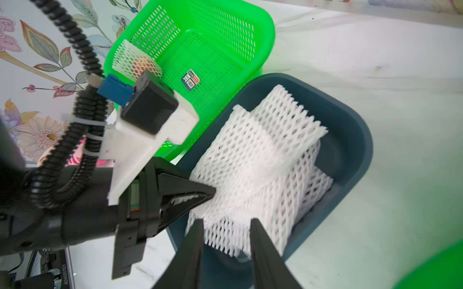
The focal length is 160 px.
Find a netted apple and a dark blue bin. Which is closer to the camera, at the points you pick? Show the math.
Netted apple: at (140, 63), depth ~ 38.3 cm
Dark blue bin: at (355, 140), depth ~ 16.8 cm
Depths: 16.8 < 38.3
Answer: dark blue bin
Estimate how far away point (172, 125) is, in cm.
11.8
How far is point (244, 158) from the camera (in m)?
0.18
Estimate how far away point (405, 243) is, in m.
0.16
